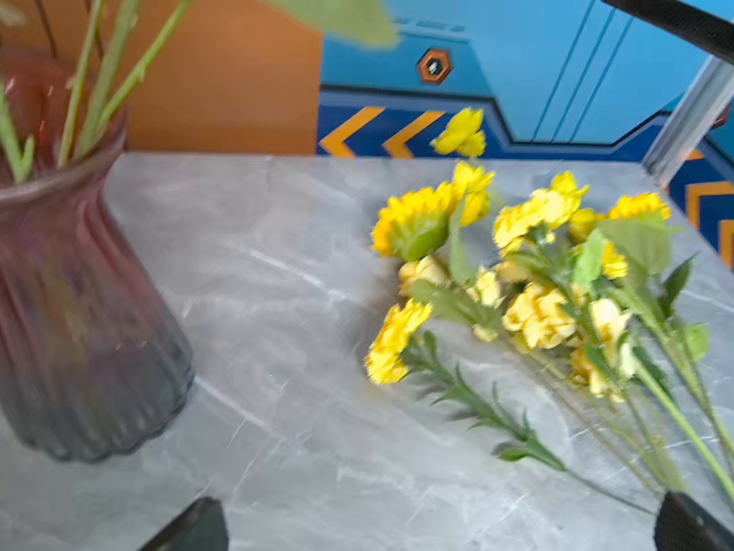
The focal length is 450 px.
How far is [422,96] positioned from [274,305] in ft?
1.02

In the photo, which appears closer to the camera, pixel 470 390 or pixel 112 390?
pixel 112 390

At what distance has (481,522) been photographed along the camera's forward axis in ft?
1.08

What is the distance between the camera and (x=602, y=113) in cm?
63.2

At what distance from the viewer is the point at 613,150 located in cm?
69.3

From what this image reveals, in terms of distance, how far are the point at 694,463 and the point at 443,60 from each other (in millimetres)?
481

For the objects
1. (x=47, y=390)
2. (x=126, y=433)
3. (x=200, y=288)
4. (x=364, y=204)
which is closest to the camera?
(x=47, y=390)

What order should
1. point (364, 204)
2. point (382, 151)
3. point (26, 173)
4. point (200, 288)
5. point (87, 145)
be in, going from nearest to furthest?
point (87, 145) → point (26, 173) → point (200, 288) → point (364, 204) → point (382, 151)

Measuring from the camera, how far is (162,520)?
31.6 centimetres

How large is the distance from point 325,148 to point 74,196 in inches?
16.04

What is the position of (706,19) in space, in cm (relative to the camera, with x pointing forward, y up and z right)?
(15.3, 9.3, 13.2)

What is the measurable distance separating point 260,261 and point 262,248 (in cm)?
1.6

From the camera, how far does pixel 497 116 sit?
1.978ft

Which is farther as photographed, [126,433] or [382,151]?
[382,151]

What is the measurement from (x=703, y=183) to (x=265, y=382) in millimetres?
722

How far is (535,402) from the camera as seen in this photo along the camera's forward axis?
0.40 m

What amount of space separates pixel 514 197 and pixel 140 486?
19.12 inches

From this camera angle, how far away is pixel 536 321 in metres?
0.40

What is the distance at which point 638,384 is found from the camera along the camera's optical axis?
16.37 inches

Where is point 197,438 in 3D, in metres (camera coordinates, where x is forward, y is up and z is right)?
(0.349, -0.108, -0.115)

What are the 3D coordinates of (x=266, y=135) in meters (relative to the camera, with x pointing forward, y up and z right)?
(0.564, 0.157, -0.113)

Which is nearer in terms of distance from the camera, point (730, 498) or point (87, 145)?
point (87, 145)

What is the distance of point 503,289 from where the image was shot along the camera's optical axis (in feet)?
1.52
